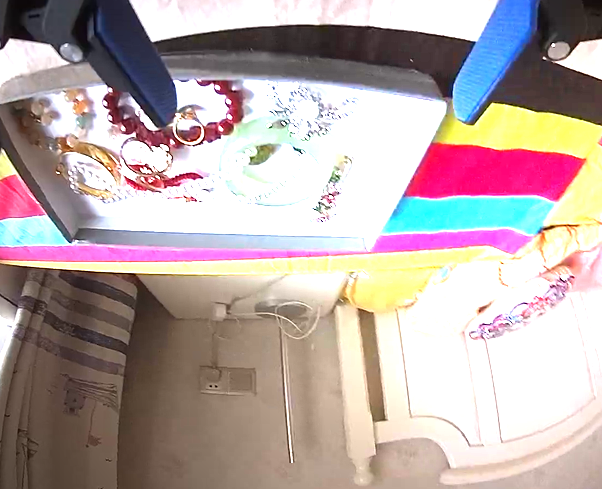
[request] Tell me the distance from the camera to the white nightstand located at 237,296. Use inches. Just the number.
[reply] 34.1
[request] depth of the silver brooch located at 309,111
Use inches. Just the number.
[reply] 6.9
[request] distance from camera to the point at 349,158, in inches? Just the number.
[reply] 9.3
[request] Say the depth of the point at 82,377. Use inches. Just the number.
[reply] 24.5
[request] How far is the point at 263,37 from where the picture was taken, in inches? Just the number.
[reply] 6.0
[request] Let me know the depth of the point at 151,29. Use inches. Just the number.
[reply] 5.5
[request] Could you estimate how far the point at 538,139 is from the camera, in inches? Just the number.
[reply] 8.7
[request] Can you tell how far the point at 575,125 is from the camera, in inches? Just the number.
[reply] 8.0
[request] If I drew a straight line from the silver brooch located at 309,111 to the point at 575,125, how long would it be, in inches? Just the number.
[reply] 9.3
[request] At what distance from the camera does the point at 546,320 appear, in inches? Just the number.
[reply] 41.4
